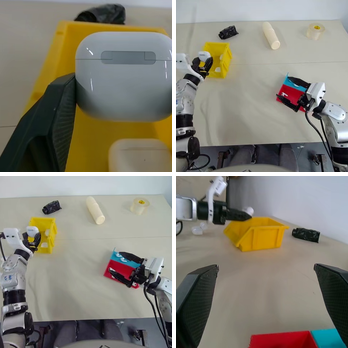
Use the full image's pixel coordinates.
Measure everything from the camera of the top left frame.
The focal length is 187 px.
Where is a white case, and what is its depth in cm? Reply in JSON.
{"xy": [127, 74], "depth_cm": 8.5}
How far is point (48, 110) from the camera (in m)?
0.063
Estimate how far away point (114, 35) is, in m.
0.093
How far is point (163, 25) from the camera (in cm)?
49.5
